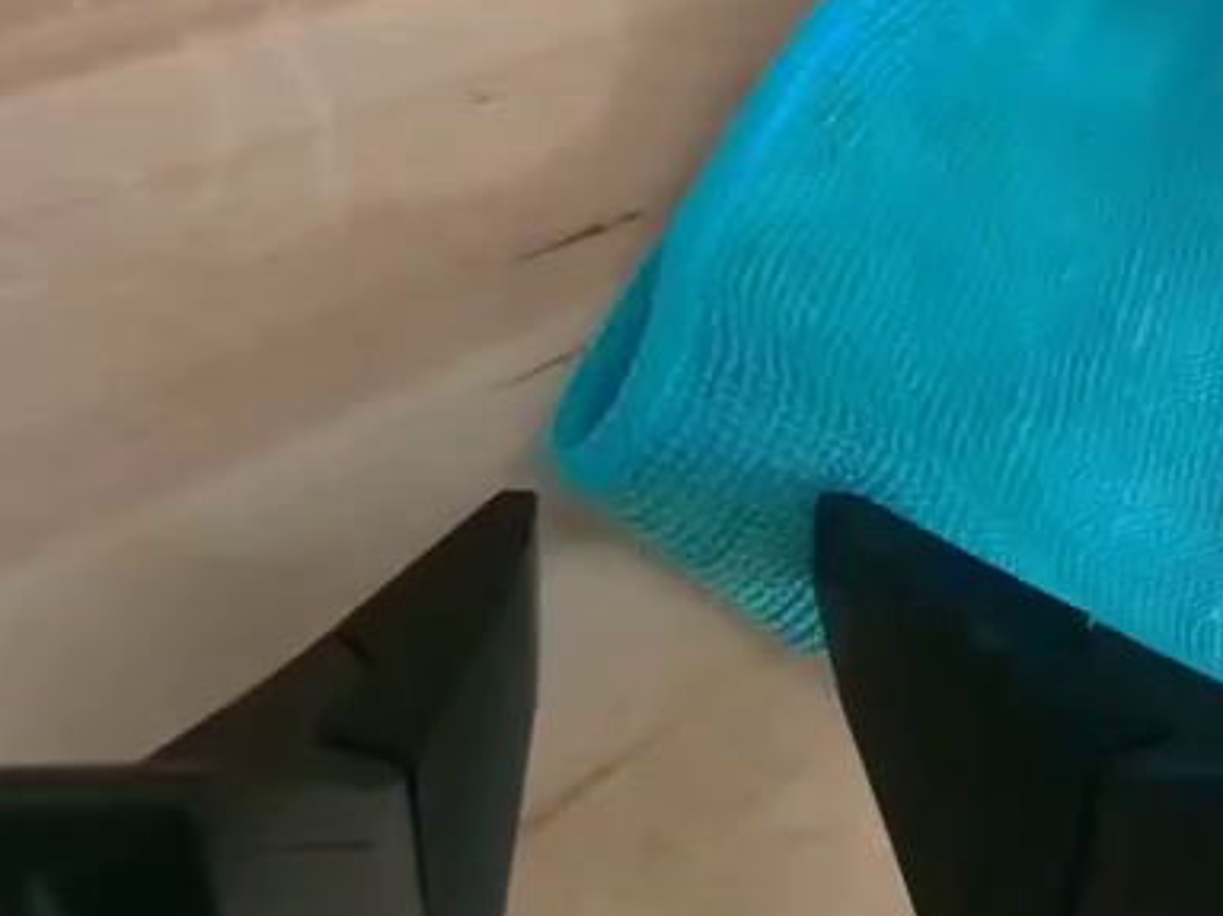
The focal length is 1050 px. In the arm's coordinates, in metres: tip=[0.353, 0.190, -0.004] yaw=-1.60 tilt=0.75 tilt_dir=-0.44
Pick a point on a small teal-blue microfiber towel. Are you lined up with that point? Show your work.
Small teal-blue microfiber towel: at (1103, 288)
Going straight down, the gripper lands at: (697, 540)
Gap right in the picture ≈ 0.059 m
Gap up in the picture ≈ 0.037 m
Picture right, in the arm's axes = (cos(yaw), sin(yaw)) = (cos(-1.60), sin(-1.60)) = (-0.029, -1.000)
Picture up, in the arm's axes = (-sin(yaw), cos(yaw)) = (1.000, -0.029)
Move = gap right × picture right + gap up × picture up = 0.059 × (-0.029, -1.000) + 0.037 × (1.000, -0.029) = (0.035, -0.060) m
New position = tip + move = (0.353, 0.190) + (0.035, -0.060) = (0.388, 0.130) m
Length of the move = √(0.035² + (-0.060)²) = 0.069 m
Lined up (within 0.02 m)? 0.069 ≥ 0.02, so no
